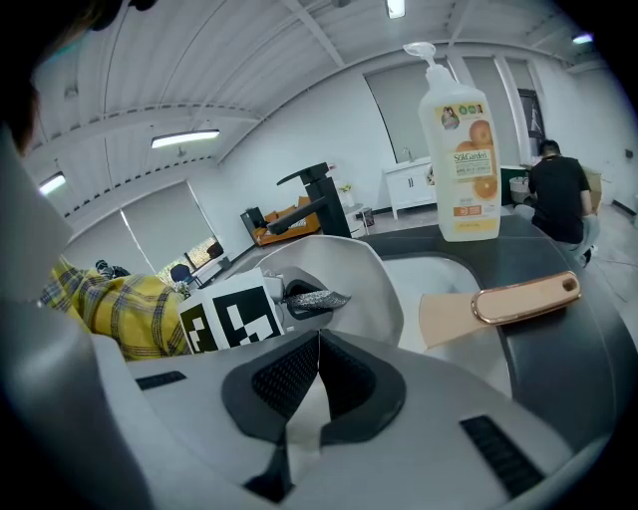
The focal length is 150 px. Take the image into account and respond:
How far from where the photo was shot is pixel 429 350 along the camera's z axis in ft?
0.345

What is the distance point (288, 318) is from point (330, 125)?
3127mm

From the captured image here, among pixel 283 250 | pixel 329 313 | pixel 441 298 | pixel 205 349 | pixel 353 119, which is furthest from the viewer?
pixel 353 119

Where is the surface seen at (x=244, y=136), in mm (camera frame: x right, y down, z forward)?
(-1774, -2780, 2745)

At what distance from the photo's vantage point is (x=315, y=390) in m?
0.177

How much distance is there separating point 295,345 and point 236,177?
4.490 metres

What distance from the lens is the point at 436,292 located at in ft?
0.610

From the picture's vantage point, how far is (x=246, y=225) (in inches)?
144.69

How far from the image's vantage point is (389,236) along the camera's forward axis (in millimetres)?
301

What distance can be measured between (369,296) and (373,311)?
0.96 inches

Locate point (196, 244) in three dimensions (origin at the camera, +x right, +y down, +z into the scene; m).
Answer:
(-2.993, -0.281, 3.032)

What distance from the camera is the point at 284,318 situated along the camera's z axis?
17.0 centimetres

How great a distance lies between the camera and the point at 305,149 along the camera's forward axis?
2.547m

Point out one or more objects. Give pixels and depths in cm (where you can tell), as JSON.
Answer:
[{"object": "handle", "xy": [523, 298]}, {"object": "scrubber", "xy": [311, 300], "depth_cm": 21.2}]

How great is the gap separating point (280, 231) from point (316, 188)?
0.346 feet

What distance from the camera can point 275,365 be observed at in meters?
0.062

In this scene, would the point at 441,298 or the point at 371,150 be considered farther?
the point at 371,150

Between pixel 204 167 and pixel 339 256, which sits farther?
pixel 204 167
